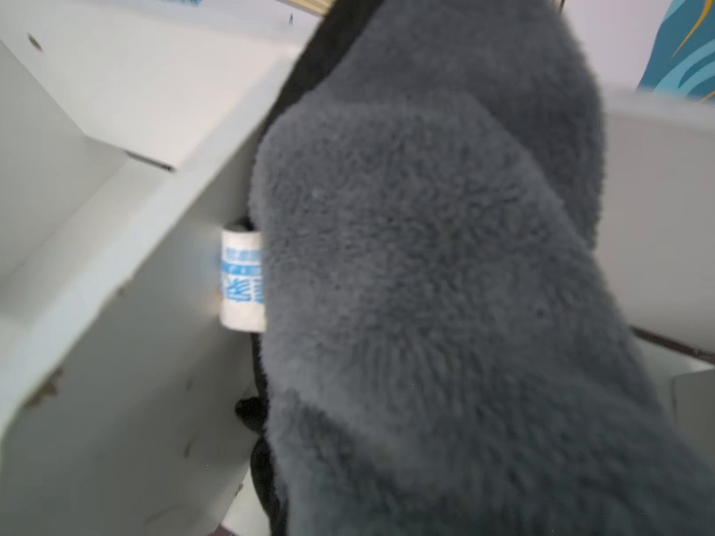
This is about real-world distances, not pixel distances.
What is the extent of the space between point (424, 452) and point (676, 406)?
159 millimetres

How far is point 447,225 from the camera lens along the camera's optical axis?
6.4 cm

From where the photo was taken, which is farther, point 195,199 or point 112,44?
point 112,44

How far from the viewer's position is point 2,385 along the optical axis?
0.049 meters

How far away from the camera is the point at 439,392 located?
0.064 meters

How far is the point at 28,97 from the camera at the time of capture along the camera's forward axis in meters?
0.167

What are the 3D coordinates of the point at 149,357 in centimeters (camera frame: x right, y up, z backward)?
(-4.8, -1.9, -6.8)

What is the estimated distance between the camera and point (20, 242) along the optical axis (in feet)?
0.606

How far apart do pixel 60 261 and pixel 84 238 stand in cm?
1.9

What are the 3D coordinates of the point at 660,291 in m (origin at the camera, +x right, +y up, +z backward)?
(0.109, -0.008, -0.111)

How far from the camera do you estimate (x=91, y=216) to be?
0.674 ft

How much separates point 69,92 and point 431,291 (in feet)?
0.735

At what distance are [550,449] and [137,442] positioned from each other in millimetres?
94

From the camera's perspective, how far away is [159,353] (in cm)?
7.1

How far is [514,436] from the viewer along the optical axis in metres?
0.062

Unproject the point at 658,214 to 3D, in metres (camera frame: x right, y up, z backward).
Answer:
(0.087, 0.014, -0.089)

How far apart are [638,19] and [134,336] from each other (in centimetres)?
39.4

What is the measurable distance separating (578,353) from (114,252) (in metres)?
0.100

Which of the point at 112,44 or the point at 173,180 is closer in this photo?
the point at 173,180

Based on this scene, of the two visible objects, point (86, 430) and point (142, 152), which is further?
point (142, 152)

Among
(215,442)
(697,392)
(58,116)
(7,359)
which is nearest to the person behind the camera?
(7,359)

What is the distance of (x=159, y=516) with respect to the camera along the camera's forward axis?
0.091m

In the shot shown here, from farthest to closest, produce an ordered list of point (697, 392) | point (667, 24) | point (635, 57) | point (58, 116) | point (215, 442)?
point (635, 57) → point (667, 24) → point (58, 116) → point (697, 392) → point (215, 442)
